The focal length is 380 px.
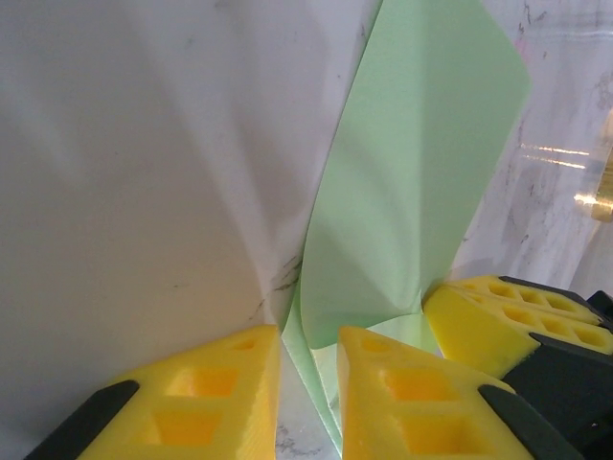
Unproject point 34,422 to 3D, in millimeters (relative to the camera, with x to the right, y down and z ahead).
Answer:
(-42, 30, 58)

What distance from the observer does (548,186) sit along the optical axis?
10.28 inches

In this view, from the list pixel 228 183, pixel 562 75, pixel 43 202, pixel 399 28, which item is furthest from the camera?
pixel 562 75

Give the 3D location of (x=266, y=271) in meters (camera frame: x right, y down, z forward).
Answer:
(-0.009, 0.010, 0.084)

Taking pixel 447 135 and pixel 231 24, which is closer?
pixel 231 24

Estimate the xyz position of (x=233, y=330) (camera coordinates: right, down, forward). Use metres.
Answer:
(-0.016, 0.022, 0.083)

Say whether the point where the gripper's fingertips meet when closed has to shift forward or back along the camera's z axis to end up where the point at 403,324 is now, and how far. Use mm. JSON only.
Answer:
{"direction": "forward", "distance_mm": 54}

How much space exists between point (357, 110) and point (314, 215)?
2.7 cm

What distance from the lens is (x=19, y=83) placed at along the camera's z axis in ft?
0.14

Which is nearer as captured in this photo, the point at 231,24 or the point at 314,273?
the point at 231,24

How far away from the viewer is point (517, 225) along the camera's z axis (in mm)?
232

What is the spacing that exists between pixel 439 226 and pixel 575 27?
0.14 m

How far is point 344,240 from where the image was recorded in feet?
0.34

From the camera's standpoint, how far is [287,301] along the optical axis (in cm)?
9.3

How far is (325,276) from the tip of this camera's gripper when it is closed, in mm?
18

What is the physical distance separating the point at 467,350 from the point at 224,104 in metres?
0.12

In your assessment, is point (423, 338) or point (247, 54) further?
point (423, 338)

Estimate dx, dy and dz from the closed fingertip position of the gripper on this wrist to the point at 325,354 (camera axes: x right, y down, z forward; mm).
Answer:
(5, 8, 18)

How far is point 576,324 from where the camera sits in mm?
140

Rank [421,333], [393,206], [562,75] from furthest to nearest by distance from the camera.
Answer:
[562,75], [421,333], [393,206]

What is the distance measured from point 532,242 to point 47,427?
30.4 centimetres

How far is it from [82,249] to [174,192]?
0.02 metres

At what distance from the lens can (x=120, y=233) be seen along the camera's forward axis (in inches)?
2.30

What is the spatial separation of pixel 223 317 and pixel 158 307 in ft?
0.05

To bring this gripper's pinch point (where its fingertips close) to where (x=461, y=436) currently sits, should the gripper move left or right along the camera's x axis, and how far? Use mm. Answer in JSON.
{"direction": "right", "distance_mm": 23}

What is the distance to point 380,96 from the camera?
0.09 m

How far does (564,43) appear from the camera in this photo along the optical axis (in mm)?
189
